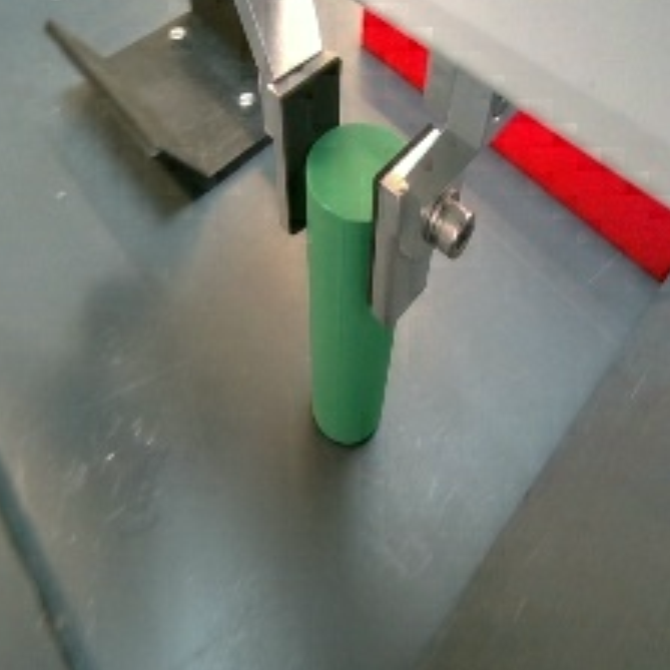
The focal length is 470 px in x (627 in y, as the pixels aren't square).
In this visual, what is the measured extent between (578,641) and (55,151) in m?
0.322

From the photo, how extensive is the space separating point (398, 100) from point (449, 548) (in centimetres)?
22.3

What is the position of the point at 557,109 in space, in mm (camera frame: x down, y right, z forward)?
(-24, 32, 67)

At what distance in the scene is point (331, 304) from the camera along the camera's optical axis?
0.529 ft

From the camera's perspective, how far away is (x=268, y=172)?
0.281m

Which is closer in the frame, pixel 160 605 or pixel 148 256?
pixel 160 605

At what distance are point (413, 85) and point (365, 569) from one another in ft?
0.806

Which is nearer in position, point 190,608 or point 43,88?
point 190,608

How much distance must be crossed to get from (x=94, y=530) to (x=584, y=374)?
0.229 m

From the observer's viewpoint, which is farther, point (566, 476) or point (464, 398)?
point (464, 398)

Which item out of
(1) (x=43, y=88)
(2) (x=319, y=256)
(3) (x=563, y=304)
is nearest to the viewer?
(2) (x=319, y=256)

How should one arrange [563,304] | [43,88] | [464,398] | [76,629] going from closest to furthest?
[76,629]
[464,398]
[563,304]
[43,88]

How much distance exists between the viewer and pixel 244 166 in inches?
11.13

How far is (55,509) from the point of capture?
0.191 m

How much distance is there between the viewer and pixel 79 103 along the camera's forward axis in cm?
30.4

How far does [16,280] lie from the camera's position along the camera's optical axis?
241 millimetres

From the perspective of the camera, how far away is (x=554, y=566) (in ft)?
0.534

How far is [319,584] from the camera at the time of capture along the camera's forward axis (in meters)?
0.184

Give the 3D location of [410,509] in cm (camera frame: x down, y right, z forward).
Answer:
(5.5, 3.2, 19.8)

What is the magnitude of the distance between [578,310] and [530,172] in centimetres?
7.7

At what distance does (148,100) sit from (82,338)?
0.133 meters

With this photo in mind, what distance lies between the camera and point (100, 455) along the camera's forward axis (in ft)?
0.664

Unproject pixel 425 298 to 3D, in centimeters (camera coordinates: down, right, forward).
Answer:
(-1.4, 4.7, 24.6)
